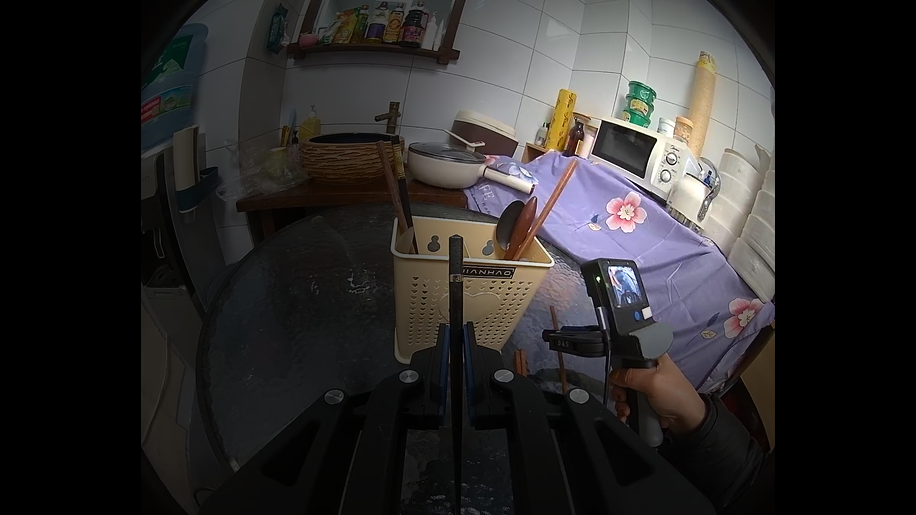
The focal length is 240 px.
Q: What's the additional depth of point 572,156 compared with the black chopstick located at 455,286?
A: 34.1 inches.
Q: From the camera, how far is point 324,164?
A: 24.3 inches.
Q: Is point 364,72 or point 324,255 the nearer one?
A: Point 324,255.
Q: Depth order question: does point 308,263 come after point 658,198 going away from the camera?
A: No.
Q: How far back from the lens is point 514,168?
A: 32.0 inches.
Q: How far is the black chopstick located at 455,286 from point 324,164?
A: 28.8 inches.
